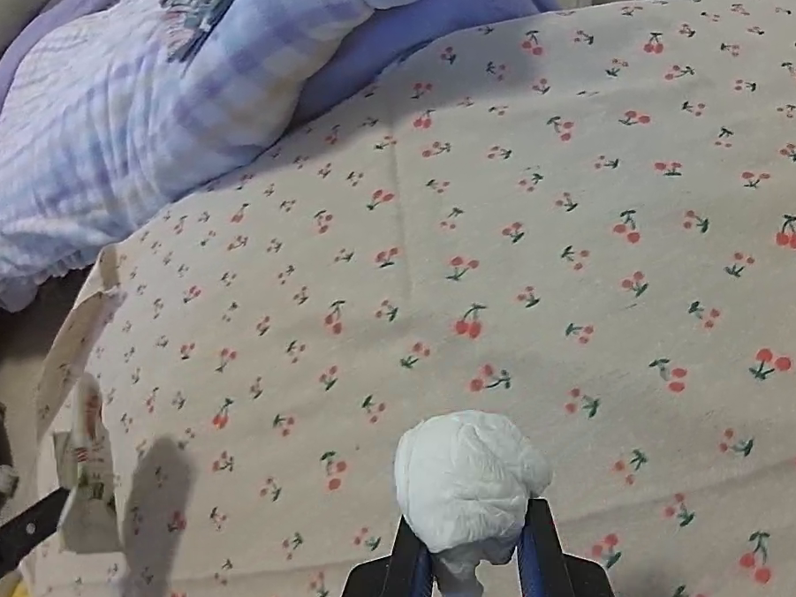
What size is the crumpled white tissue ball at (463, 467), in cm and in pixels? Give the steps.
Real size: about 3.6 cm
Edges: (438, 416), (510, 561)
Size in the image = sqrt((510 - 438)^2 + (561 - 416)^2) = 162 px
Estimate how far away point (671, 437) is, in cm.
19.6
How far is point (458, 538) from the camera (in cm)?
10.5
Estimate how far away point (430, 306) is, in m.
0.254
